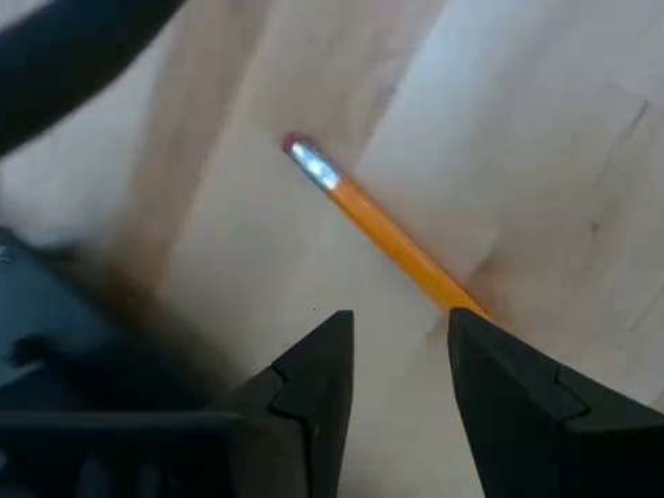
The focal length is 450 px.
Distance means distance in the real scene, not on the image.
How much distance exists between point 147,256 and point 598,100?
0.154 metres

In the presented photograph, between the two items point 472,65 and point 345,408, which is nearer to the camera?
point 345,408

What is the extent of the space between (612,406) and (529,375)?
0.013 metres

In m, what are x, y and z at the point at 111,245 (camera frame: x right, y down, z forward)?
(-0.085, -0.001, 0.179)

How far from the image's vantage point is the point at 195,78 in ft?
0.478

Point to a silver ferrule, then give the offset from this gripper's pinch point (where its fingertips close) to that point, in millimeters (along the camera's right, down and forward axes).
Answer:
(314, 165), offset (-23, -45, 26)

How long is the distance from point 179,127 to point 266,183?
0.037 meters

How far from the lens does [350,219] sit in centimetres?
13.3

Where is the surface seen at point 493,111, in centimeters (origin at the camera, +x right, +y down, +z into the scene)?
(4.1, -3.5, 11.1)

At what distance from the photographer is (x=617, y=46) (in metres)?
0.097

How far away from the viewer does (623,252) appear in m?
0.106

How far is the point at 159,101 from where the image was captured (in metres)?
0.154

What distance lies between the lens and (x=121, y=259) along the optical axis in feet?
0.586

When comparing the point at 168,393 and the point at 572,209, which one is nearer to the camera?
the point at 572,209

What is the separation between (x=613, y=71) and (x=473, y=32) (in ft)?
0.112

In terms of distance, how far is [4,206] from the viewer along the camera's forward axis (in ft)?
0.657

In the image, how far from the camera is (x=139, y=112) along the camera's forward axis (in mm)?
158

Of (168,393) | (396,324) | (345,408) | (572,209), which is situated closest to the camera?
(345,408)
